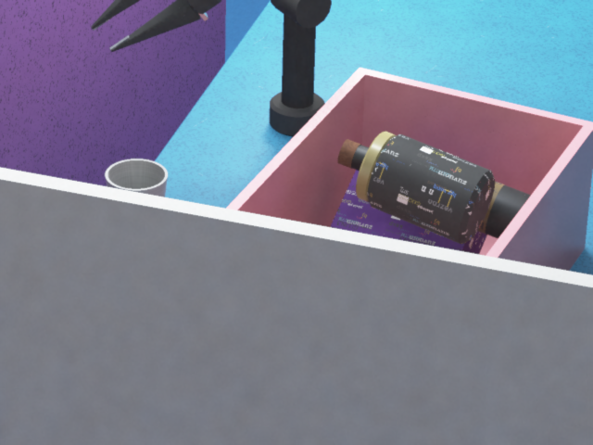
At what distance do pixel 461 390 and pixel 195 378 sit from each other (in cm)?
26.5

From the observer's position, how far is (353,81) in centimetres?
304.8

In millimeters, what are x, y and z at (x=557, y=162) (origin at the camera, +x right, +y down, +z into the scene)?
(294, -67, 2895)

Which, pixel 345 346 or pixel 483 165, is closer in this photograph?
pixel 345 346

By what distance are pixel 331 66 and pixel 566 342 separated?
46.46 inches

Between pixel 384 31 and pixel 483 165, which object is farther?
pixel 384 31

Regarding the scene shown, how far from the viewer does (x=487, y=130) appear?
3028mm

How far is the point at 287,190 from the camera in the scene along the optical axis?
2.916 m

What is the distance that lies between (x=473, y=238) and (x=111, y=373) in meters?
0.610

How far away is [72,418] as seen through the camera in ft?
8.335

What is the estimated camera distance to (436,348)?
7.770 feet

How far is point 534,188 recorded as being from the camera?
3.039m

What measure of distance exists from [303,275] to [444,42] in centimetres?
119.2

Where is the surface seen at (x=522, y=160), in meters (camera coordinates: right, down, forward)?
(0.266, -0.073, 3.028)

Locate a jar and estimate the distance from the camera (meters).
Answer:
(425, 186), 2.822 meters

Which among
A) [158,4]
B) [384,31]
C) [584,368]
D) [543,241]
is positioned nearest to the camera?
[584,368]

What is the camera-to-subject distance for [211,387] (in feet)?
8.103

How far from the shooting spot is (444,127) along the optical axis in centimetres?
305.2
